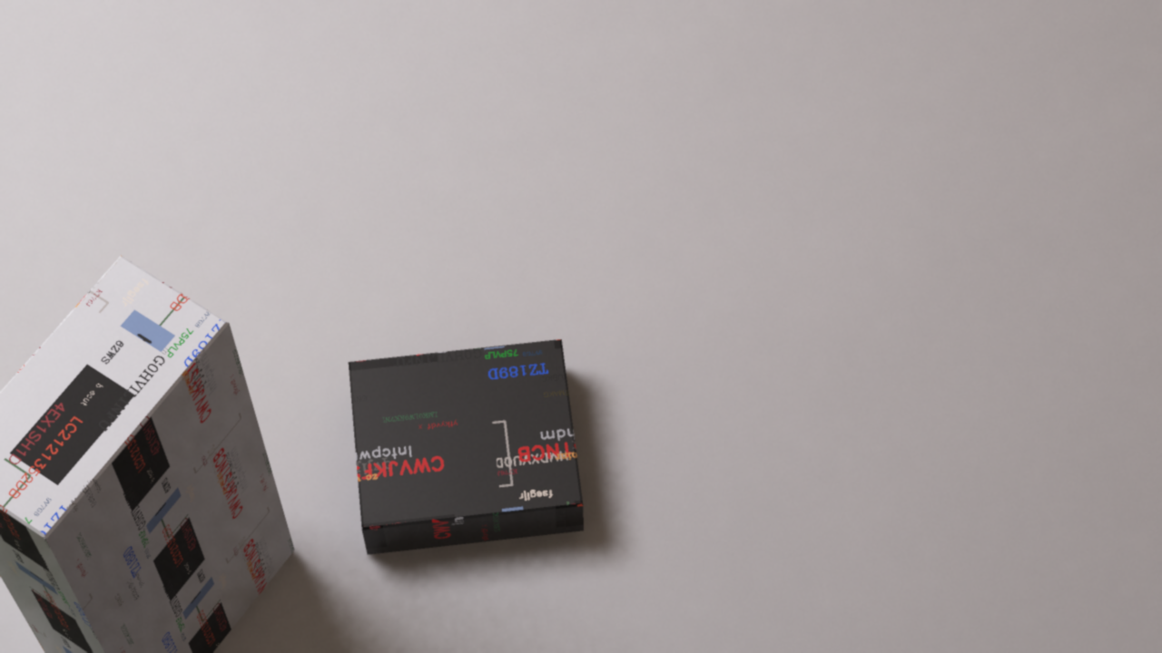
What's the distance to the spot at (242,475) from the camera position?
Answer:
771 millimetres, roughly.
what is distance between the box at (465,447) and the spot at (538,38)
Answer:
Close to 192 millimetres.
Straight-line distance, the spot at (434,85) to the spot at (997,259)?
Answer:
It's about 228 millimetres.
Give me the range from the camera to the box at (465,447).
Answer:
That's 843 millimetres.
